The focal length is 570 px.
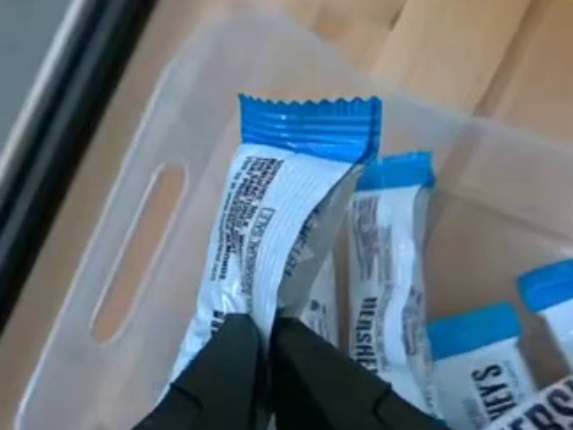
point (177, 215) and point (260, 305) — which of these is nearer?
point (260, 305)

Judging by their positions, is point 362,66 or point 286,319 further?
point 362,66

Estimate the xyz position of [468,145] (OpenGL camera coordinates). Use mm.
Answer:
(60, 23, -201)

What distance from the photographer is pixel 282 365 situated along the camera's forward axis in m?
0.086

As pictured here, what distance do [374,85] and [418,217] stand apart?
0.059m

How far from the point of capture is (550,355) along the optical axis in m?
0.183

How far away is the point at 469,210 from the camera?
0.647 feet

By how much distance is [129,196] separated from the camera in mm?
227

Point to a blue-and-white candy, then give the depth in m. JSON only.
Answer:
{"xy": [282, 208], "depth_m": 0.104}

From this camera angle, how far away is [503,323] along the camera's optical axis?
17.9cm

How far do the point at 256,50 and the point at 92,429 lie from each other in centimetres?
16.3

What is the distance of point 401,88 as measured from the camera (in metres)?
0.209

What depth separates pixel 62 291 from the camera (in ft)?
0.750

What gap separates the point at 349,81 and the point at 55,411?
0.570ft

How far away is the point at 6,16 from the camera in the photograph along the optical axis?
1299 mm

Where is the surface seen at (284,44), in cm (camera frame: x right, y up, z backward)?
(-0.2, 6.5, -22.2)

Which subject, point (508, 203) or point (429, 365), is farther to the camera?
point (508, 203)

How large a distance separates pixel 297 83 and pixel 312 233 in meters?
0.126
